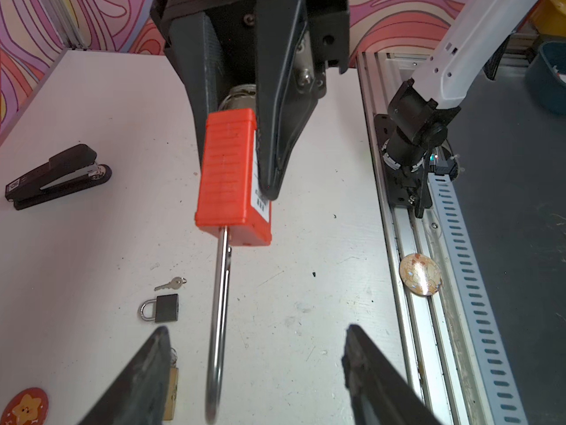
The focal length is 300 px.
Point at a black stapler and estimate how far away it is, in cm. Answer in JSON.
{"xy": [56, 178], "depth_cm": 48.3}
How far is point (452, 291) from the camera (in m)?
0.430
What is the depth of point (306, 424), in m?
0.347
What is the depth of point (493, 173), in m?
0.540
